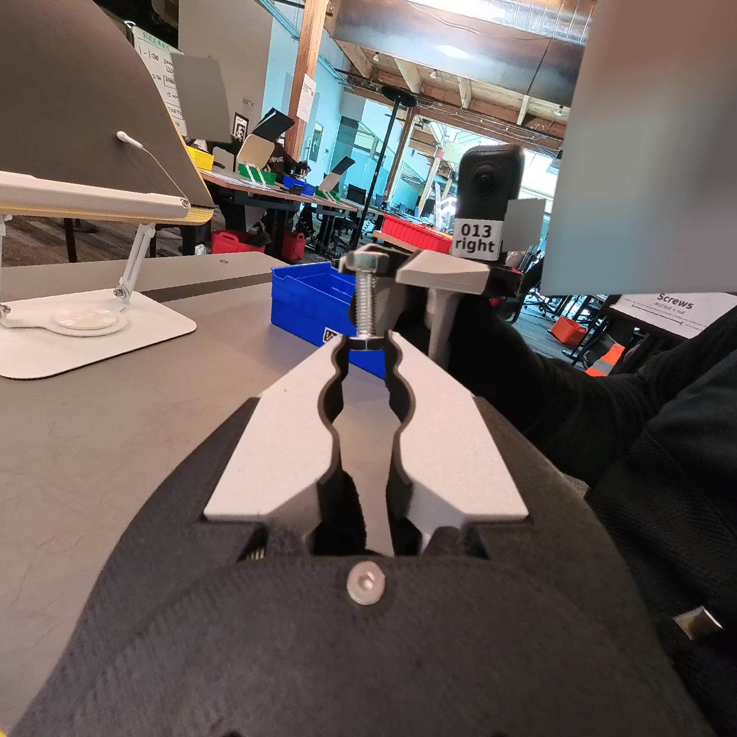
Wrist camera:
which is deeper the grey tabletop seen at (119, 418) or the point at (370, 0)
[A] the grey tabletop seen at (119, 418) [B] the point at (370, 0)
[B] the point at (370, 0)
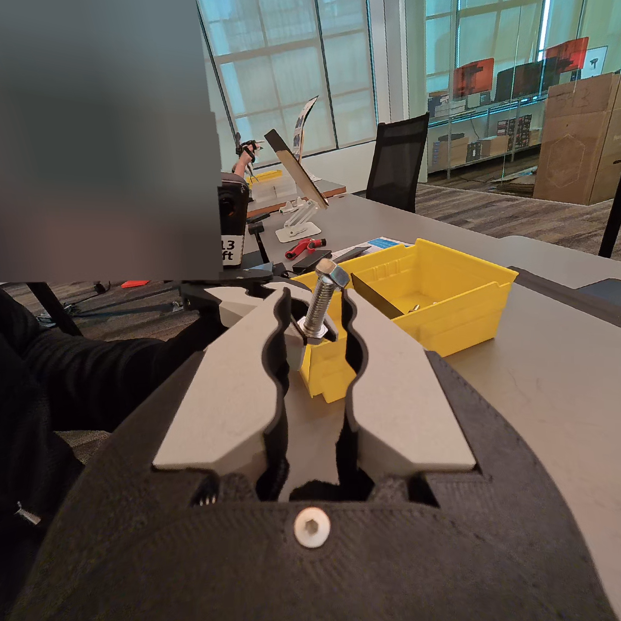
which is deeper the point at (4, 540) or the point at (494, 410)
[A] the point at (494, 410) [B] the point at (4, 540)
[B] the point at (4, 540)
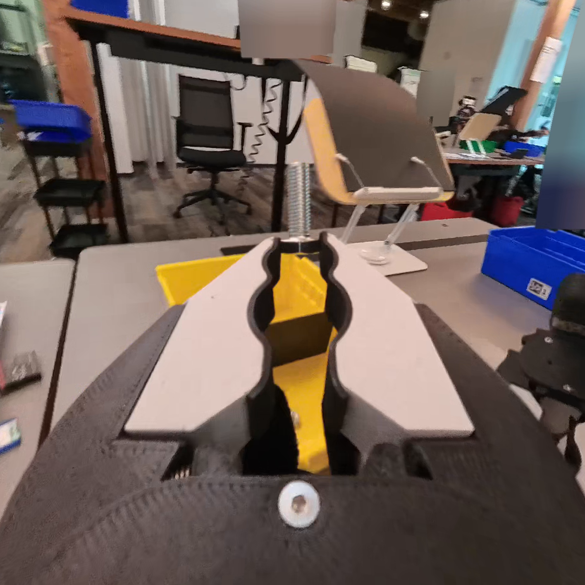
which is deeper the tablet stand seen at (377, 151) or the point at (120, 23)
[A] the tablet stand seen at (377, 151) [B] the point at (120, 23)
[B] the point at (120, 23)
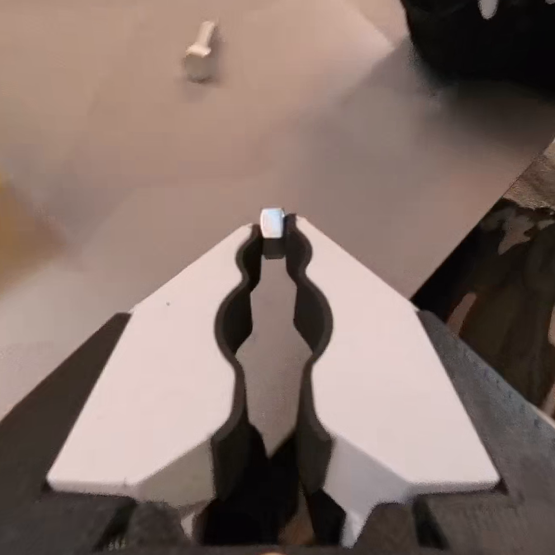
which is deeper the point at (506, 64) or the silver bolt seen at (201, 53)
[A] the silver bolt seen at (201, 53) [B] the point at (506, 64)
[B] the point at (506, 64)
